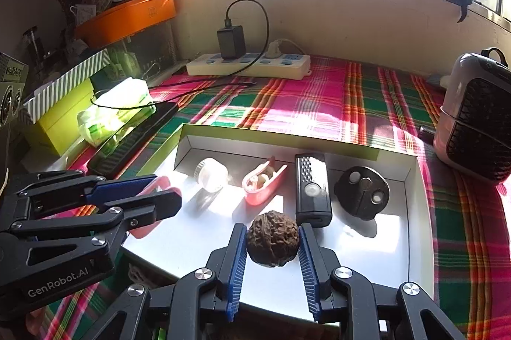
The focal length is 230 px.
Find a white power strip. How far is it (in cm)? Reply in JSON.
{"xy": [291, 67], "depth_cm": 35.7}
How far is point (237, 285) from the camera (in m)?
0.082
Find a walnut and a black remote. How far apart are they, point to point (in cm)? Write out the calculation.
Walnut: at (272, 236), depth ≈ 10.7 cm
Black remote: at (313, 201), depth ≈ 16.6 cm
Gap across the image ≈ 3.2 cm
Depth gap = 16.6 − 10.7 = 5.9 cm
Distance = √(gap across the image² + depth gap²) = √(3.2² + 5.9²) = 6.7 cm
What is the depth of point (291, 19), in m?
0.414
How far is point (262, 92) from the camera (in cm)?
33.8
